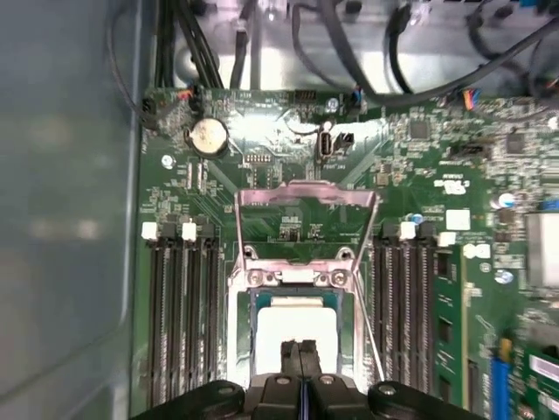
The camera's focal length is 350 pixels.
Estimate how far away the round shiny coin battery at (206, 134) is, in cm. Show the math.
Physical size ≈ 2.2 cm
Edges: (196, 122), (222, 152)
Size in the image = √((222 - 196)² + (152 - 122)²) = 40 px
Depth = focal length · physical size / size in the image = 350 · 2.2 / 40 = 19.3 cm
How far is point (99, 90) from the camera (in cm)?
15.5
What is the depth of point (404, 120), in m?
0.205
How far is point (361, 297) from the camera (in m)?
0.194
